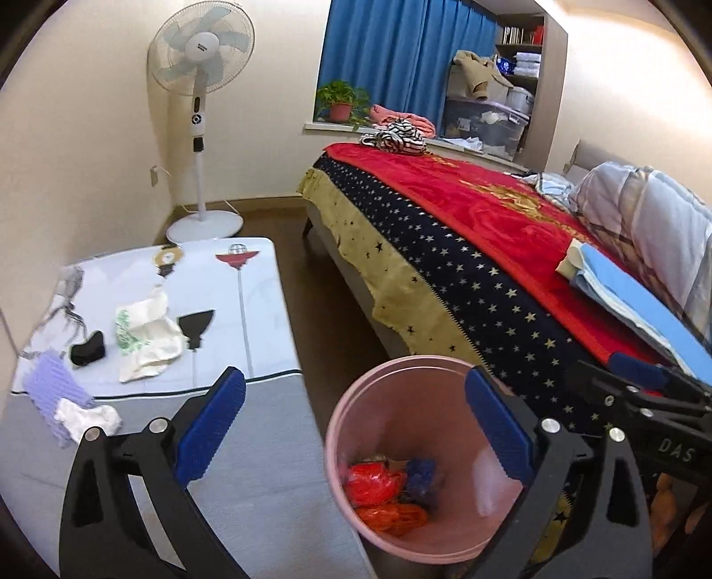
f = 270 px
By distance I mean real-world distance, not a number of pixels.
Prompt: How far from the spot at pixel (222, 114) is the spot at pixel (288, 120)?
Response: It comes to 35.2 cm.

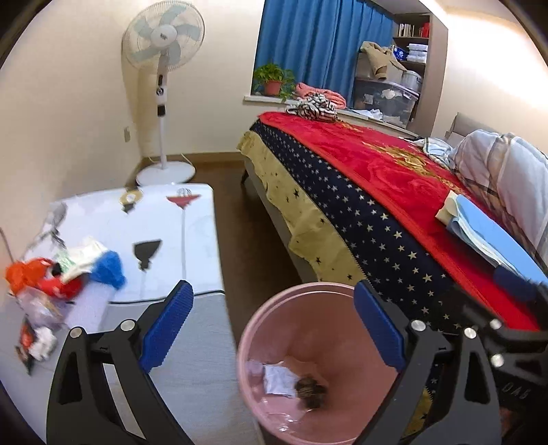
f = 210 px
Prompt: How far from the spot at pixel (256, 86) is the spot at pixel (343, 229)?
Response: It comes to 158.5 cm.

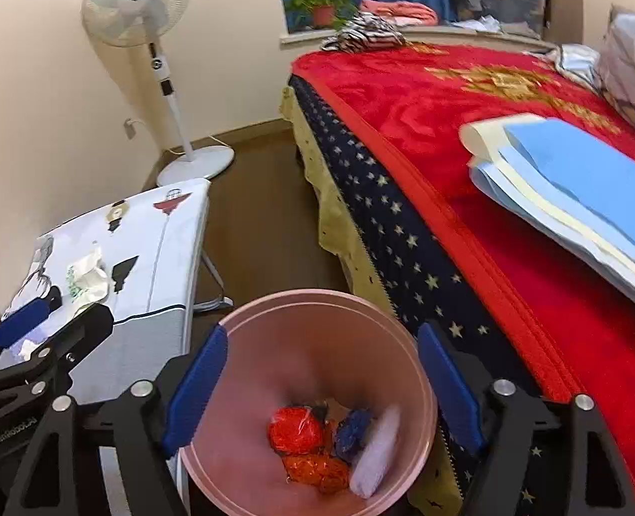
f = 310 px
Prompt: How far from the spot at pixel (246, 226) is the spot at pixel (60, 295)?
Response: It comes to 68.7 cm.

